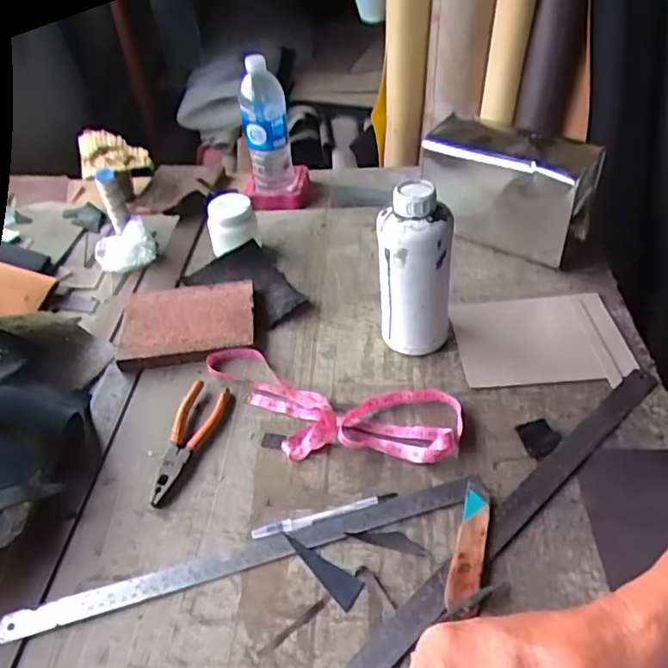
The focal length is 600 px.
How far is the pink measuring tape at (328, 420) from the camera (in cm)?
70.1
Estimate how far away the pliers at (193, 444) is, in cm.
68.4
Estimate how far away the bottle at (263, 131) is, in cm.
103.9
